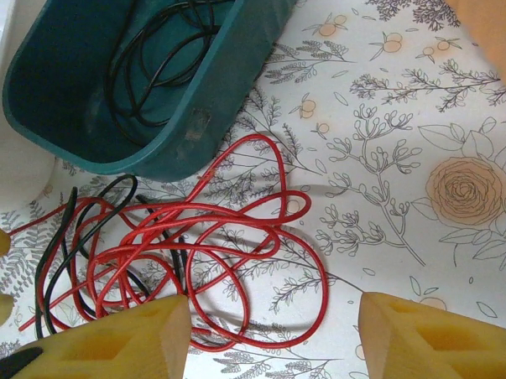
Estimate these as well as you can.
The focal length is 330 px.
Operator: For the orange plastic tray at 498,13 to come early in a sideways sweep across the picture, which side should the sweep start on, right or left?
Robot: right
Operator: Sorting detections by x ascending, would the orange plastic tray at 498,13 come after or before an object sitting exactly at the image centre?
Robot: after
